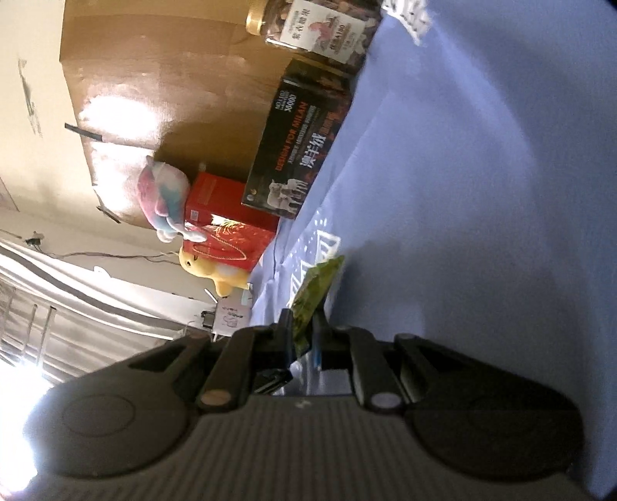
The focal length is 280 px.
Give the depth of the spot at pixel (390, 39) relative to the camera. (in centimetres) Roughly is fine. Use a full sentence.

Seen from the camera, the spot at pixel (390, 39) lies at a depth of 20 centimetres.

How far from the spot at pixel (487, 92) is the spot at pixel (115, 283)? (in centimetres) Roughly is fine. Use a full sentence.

The estimated distance from the spot at pixel (487, 92) to the spot at pixel (115, 283) is 113 centimetres.

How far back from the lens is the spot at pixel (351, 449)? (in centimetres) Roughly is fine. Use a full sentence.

The spot at pixel (351, 449) has a depth from the camera of 4 centimetres.

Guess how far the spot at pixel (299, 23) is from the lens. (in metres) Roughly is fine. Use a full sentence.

The depth of the spot at pixel (299, 23) is 0.26 metres.

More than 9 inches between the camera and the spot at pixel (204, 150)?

yep

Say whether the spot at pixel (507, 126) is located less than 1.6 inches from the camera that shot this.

nope

